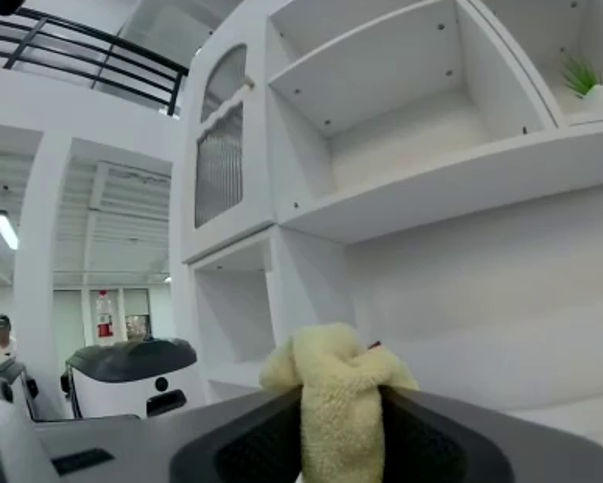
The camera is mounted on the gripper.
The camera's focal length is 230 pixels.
Q1. Work out whether the spot at (175, 103) or the spot at (451, 164) is the more distant one.
A) the spot at (175, 103)
B) the spot at (451, 164)
A1. A

Q2. which is nearer, the spot at (161, 108) or the spot at (318, 312)
A) the spot at (318, 312)
B) the spot at (161, 108)
A2. A

Q3. Could you work out the distance between the spot at (345, 377) and the spot at (175, 103)?
A) 1.271 metres
B) 5.952 metres
C) 0.587 metres
D) 2.750 metres
A3. D

Q4. closer one? the spot at (374, 264) / the spot at (345, 377)
A) the spot at (374, 264)
B) the spot at (345, 377)
A4. B

Q5. Distance of the spot at (309, 391) from camera < 0.19 metres?
A) No
B) Yes
A5. B

Q6. Please compute the straight-line distance between the spot at (451, 164) and the spot at (161, 108).
A) 2.622 metres
B) 25.692 metres
C) 5.611 metres
D) 12.007 metres
A6. A

Q7. Tell me the distance between the spot at (374, 264) and the spot at (318, 312).
A) 0.057 metres
B) 0.029 metres
C) 0.211 metres
D) 0.109 metres
A7. C

